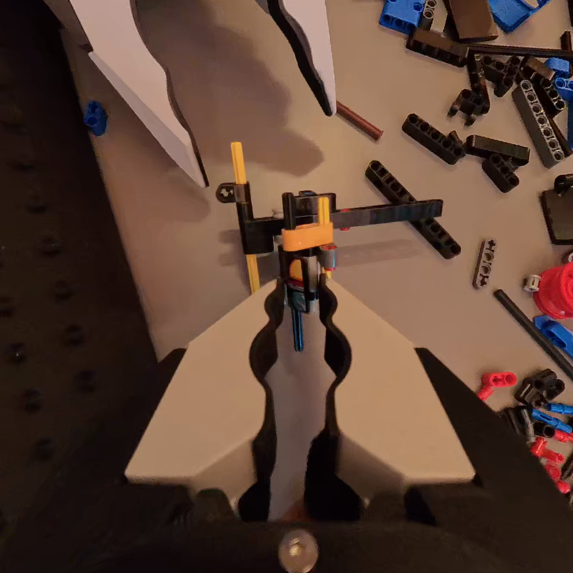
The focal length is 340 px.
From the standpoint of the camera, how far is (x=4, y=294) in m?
0.16

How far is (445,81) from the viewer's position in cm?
22.0

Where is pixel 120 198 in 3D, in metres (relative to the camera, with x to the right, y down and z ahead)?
(-0.088, -0.046, 0.192)

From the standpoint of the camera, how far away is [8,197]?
0.551ft

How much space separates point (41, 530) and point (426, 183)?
0.22 meters

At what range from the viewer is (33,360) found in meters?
0.15

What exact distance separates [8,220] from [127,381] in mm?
92

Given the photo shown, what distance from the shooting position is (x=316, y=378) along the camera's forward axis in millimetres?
177

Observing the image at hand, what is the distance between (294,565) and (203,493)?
0.02m

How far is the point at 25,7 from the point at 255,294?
206 millimetres

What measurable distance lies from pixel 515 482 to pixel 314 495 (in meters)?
0.13

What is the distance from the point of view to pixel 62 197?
6.76 inches

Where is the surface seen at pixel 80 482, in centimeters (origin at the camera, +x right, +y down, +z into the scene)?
(-3.7, 3.6, 6.1)

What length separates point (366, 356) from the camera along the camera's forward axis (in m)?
0.09

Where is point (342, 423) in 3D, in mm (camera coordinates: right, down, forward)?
(12, 30, 70)

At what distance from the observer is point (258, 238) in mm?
165

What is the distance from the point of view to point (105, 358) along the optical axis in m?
0.16
